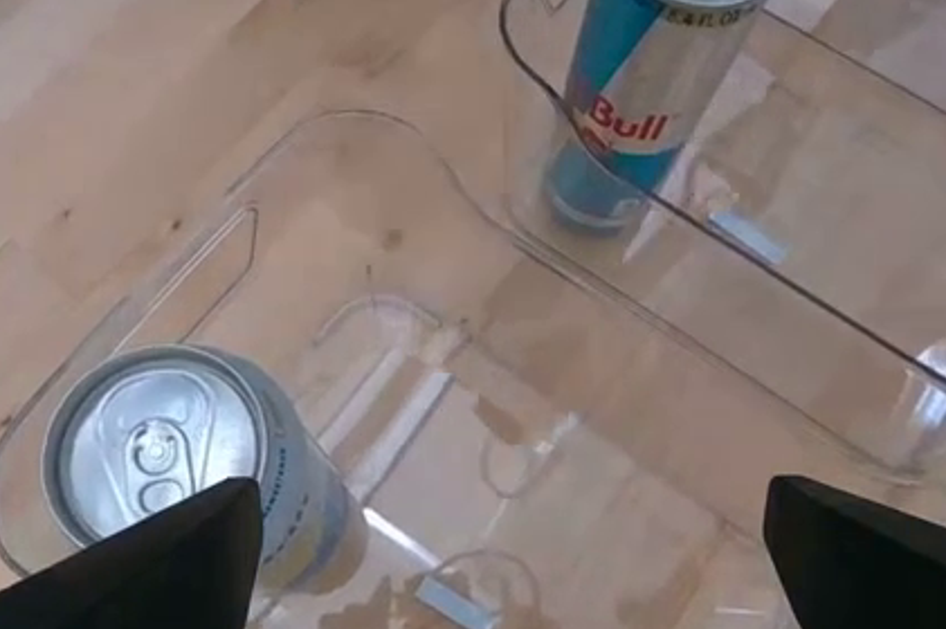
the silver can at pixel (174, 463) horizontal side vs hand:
Left
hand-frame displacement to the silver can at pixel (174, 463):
Left 0.078 m, down 0.023 m and forward 0.065 m
